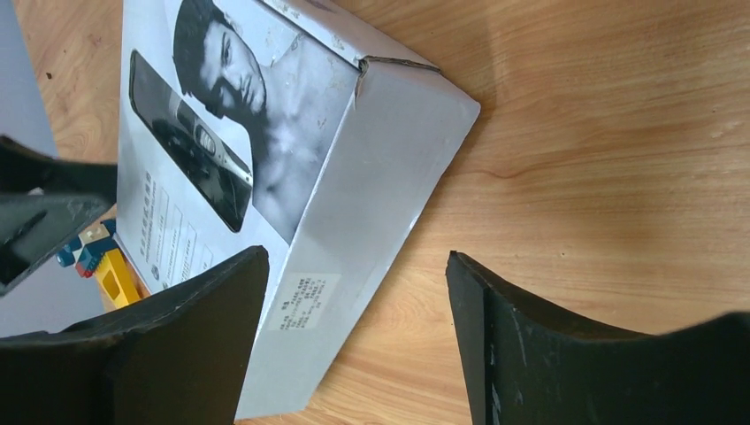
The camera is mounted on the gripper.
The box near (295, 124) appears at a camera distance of 165 mm.
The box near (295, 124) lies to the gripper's left.
